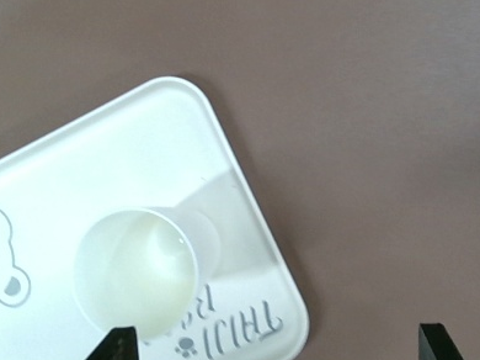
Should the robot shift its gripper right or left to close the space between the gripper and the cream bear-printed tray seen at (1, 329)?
left
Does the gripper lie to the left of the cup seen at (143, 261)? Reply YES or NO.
NO
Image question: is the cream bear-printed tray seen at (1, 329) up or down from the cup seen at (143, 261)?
down
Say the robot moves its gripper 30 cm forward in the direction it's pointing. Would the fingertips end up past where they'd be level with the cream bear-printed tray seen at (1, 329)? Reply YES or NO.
YES
